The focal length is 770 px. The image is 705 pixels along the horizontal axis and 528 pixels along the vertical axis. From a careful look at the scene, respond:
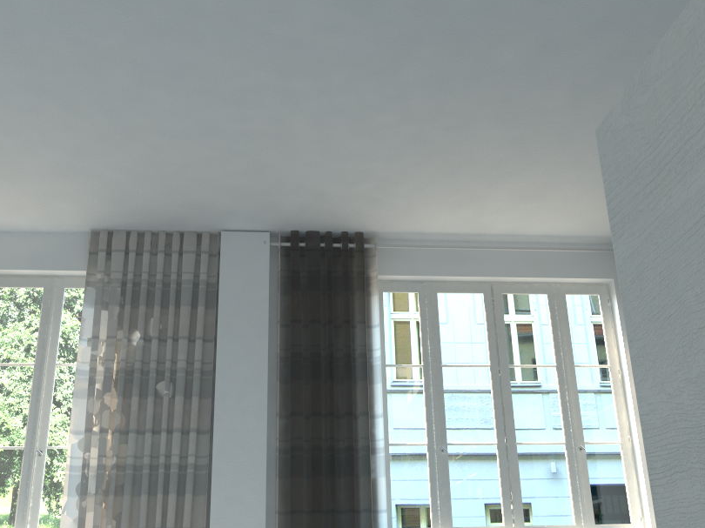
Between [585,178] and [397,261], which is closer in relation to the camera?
[585,178]

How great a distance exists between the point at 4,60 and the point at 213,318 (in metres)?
2.41

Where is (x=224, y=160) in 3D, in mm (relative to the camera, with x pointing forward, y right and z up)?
(5006, -823, 668)

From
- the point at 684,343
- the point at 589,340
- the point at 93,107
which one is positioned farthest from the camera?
the point at 589,340

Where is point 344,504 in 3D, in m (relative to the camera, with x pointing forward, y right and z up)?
(5.38, -0.06, -1.69)

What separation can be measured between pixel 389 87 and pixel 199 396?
8.66 feet

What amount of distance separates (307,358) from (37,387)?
197 centimetres

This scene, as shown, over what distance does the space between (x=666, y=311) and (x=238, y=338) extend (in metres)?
5.30

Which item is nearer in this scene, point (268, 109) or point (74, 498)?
point (268, 109)

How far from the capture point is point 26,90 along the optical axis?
4255 millimetres

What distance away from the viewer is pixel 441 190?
5.47 metres

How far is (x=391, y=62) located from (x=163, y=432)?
118 inches

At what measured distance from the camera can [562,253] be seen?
6.34 meters

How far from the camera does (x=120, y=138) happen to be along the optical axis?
473 cm

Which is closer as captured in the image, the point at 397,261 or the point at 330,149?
the point at 330,149

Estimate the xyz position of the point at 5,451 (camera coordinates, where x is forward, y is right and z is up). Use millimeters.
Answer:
(5399, -2446, -1326)

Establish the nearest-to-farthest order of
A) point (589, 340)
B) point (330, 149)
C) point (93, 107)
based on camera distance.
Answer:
point (93, 107) < point (330, 149) < point (589, 340)

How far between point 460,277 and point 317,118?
216cm

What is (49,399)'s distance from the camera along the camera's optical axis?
5.56 m

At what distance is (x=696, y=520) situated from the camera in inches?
17.4

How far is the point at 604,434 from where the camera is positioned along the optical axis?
590 cm

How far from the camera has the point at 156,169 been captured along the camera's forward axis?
5092mm

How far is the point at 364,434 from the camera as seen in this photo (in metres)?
5.47
